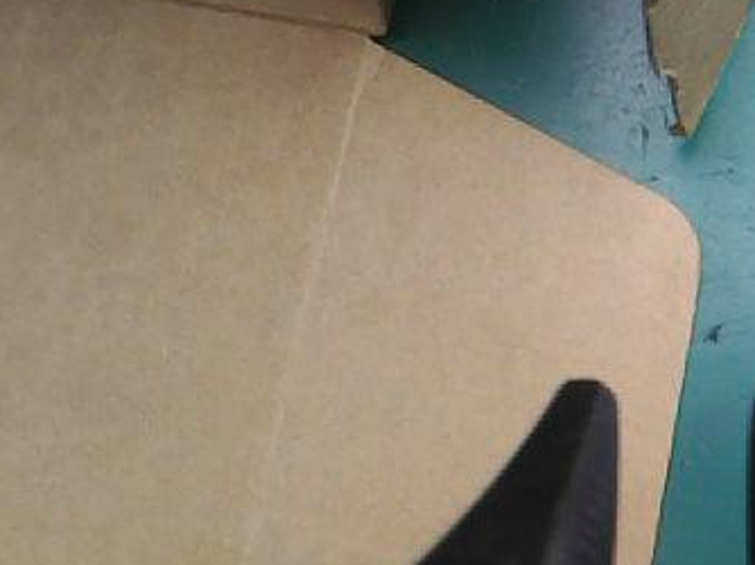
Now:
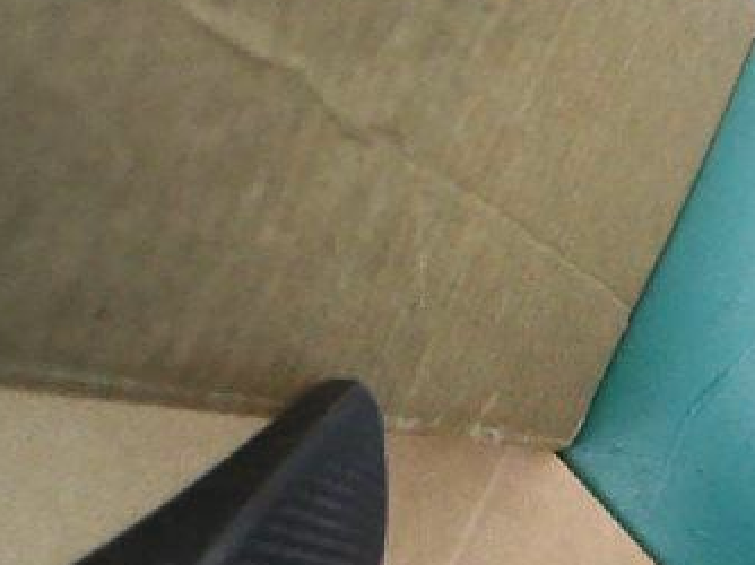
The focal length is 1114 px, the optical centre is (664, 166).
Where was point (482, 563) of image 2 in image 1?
[366, 144]
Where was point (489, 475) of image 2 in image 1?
[354, 85]
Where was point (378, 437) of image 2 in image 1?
on the gripper
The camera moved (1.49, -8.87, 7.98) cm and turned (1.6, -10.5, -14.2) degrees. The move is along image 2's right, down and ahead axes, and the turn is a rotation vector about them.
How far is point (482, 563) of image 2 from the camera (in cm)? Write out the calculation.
Match in image 1: (366, 144)
Lens distortion: small
With the camera's turn undone = (366, 144) rotated by (-1.6, 10.5, 14.2) degrees = (585, 130)
Disparity in y = 130 - 563 = -433 px
Pixels from centre = 130 - 166 = -36 px
Depth = (focal length × move down - pixels from centre × move ahead) / disparity = (1114 × (-8.87) - (-36) × 7.98) / (-433) = (-9881.18 - (-287.28)) / (-433) = -9593.9 / (-433) = 22.2 cm
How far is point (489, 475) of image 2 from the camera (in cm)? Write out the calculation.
Match in image 1: (354, 85)
Lens distortion: small
With the camera's turn undone = (354, 85) rotated by (-1.6, 10.5, 14.2) degrees = (588, 72)
Disparity in y = 72 - 475 = -403 px
Pixels from centre = 72 - 166 = -94 px
Depth = (focal length × move down - pixels from centre × move ahead) / disparity = (1114 × (-8.87) - (-94) × 7.98) / (-403) = (-9881.18 - (-750.12)) / (-403) = -9131.06 / (-403) = 22.7 cm
